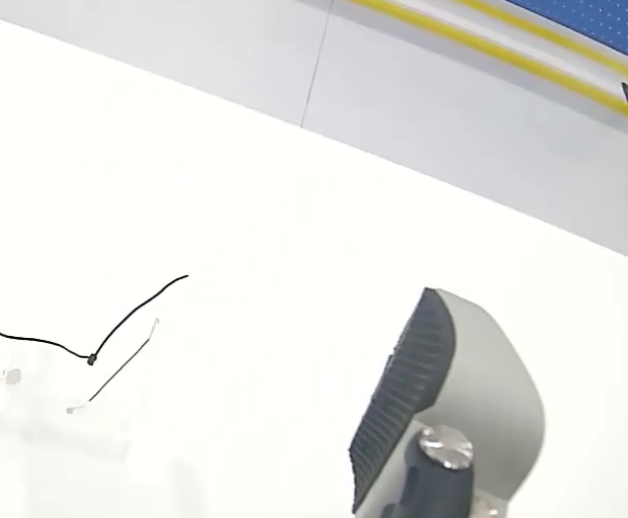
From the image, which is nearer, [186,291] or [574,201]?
[186,291]

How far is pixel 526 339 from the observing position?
49.0 centimetres

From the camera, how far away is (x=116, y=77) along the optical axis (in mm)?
474

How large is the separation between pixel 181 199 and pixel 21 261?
0.484ft

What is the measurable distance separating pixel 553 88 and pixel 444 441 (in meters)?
2.25

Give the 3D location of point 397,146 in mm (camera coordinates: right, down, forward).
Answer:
(240, -330, 1544)

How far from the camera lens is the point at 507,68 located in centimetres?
201.3

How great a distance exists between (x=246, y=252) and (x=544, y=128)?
173.4cm

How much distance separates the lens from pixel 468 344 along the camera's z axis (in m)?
0.10

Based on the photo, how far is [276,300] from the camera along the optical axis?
1.355ft

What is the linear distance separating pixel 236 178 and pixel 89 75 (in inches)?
7.49

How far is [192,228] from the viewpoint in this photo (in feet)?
1.36

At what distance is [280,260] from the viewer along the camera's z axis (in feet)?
1.42

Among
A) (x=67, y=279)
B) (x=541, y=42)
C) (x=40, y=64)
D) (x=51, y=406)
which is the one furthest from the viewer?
(x=541, y=42)

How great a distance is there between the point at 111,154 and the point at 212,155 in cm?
9.7

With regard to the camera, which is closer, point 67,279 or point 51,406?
point 51,406

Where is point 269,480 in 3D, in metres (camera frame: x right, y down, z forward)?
(-0.030, 0.153, 0.340)

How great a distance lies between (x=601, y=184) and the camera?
1826 millimetres

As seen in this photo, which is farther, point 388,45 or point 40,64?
point 388,45

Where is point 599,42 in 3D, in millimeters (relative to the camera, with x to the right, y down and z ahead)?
(1123, -857, 2186)

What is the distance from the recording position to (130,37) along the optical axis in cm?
136.9

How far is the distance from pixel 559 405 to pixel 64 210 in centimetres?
45.1

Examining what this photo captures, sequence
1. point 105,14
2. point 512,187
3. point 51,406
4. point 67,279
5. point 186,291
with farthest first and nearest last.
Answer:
1. point 512,187
2. point 105,14
3. point 186,291
4. point 67,279
5. point 51,406
